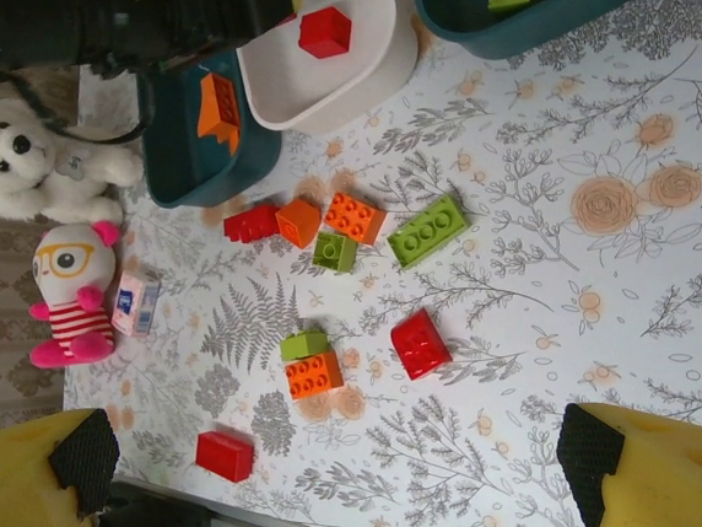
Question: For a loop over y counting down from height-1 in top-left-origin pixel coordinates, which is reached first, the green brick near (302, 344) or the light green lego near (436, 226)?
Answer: the green brick

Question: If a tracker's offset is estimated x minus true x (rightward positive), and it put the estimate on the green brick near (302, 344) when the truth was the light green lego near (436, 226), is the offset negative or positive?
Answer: negative

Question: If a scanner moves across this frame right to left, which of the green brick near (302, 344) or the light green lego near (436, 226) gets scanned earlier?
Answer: the light green lego

